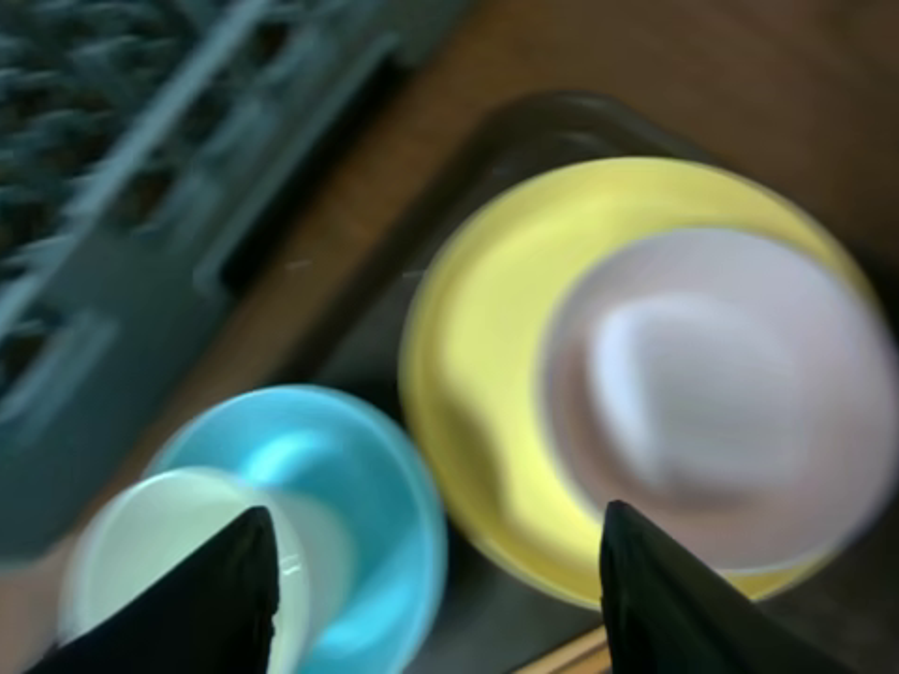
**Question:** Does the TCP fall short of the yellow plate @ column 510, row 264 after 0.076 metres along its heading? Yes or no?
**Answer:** Yes

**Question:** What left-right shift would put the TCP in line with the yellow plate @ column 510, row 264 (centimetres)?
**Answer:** Right by 3.6 centimetres

